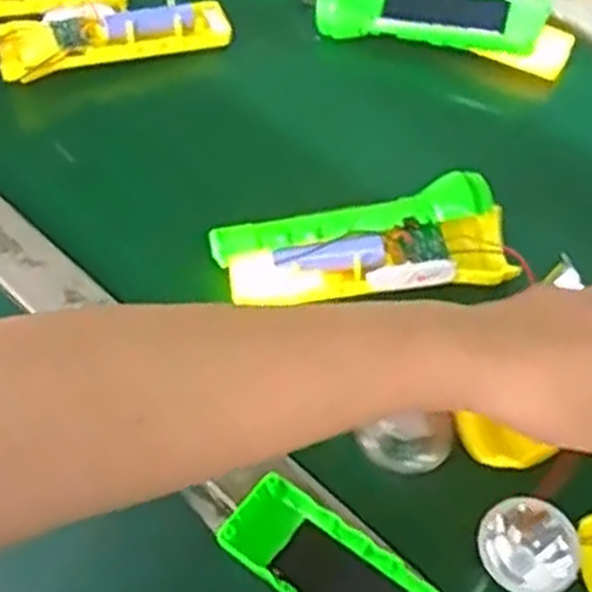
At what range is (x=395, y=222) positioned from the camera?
49.9 centimetres

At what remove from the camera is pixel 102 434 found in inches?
10.99

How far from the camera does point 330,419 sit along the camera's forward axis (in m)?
0.32

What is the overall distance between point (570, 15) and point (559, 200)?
0.14 metres

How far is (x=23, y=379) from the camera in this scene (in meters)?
0.27

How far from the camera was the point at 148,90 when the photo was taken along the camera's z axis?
0.65 metres

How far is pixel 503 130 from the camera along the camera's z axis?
2.120 ft

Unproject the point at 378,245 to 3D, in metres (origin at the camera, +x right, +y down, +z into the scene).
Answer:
(0.047, -0.029, 0.492)

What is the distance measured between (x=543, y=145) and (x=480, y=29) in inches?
3.78

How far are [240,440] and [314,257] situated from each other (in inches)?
7.96

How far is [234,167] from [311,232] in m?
0.20

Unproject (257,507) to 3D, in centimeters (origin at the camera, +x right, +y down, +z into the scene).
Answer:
(-1.8, 9.9, 40.8)

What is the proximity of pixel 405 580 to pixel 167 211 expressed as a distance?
1.238 ft

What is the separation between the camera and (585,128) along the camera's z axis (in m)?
0.63

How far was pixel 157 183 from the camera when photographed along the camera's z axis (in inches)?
26.36

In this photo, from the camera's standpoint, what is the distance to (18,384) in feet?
0.88

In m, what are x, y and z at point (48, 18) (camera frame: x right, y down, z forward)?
(-0.179, -0.201, 0.636)

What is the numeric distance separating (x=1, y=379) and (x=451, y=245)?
30.1 centimetres
